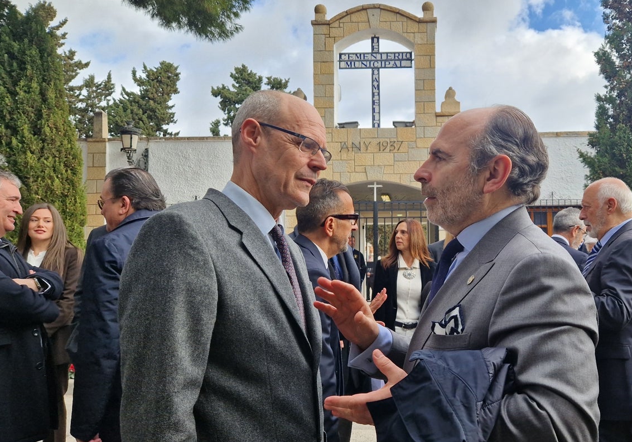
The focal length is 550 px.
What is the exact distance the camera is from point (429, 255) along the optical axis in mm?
5680

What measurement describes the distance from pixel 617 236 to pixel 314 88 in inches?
420

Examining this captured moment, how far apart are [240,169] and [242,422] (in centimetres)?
79

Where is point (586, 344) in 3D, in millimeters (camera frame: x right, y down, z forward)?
(609, 277, 1235)

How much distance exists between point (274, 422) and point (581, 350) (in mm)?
808

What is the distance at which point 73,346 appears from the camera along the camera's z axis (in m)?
3.10

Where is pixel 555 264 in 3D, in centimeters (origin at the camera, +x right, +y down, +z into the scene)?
(56, 10, 128)

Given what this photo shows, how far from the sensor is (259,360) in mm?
1496

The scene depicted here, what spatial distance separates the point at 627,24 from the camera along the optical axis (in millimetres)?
12467

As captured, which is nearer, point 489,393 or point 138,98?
point 489,393

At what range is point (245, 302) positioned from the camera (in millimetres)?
1498

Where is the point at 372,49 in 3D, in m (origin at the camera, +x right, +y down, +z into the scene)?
(1.50, -4.53, 14.53)

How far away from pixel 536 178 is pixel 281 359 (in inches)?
35.5

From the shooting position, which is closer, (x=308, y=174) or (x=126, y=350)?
(x=126, y=350)

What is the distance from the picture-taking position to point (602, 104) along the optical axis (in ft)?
41.8

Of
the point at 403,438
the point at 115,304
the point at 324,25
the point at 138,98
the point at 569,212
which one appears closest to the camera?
the point at 403,438

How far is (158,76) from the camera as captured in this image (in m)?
34.7

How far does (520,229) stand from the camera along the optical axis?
149cm

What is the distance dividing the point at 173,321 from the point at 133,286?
6.3 inches

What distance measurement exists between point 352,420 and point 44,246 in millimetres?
3900

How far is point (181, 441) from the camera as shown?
1359 millimetres

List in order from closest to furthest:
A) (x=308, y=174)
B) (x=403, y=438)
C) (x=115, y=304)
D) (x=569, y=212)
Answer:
(x=403, y=438), (x=308, y=174), (x=115, y=304), (x=569, y=212)

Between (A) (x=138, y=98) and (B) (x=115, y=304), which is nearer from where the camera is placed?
(B) (x=115, y=304)
